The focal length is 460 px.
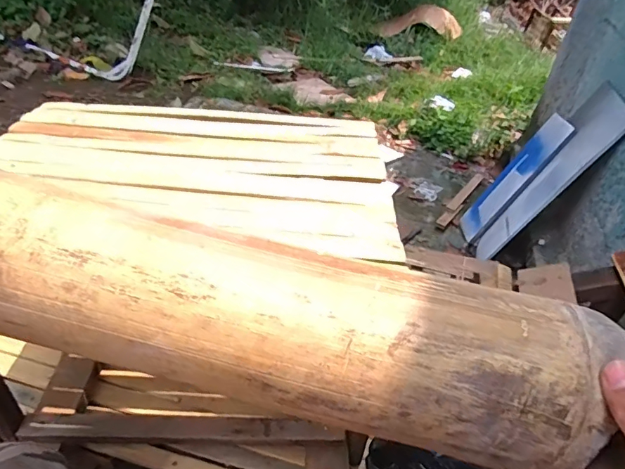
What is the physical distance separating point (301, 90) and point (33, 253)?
263.6 cm

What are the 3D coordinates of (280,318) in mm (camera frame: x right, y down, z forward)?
(-20, 52, 282)

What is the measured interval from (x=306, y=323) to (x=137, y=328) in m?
0.108

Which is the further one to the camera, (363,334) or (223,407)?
(223,407)

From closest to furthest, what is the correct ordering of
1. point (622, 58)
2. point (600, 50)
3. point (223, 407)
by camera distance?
point (223, 407)
point (622, 58)
point (600, 50)

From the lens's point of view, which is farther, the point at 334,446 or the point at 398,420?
the point at 334,446

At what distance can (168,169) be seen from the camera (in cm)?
58.7

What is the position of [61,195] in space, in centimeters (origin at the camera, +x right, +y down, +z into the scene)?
(-17.7, -2.7, 32.4)

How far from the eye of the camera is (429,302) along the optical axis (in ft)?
0.954

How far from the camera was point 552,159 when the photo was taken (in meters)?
1.507

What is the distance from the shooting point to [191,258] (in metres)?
0.299

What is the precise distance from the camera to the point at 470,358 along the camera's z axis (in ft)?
0.895

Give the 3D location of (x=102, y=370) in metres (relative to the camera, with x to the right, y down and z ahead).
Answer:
(-0.351, 0.229, 0.763)

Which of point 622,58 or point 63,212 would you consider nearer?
point 63,212

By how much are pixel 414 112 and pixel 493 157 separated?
514mm

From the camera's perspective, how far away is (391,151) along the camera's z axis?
2.233 meters

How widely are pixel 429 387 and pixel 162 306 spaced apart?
0.173 meters

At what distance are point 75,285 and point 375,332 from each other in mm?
193

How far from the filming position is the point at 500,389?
0.268 meters

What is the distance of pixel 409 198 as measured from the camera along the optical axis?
1.938 meters

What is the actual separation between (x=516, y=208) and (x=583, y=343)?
1422mm

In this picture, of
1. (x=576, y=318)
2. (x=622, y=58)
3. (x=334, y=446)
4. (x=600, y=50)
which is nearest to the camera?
(x=576, y=318)

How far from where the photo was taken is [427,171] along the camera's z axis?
2132 mm
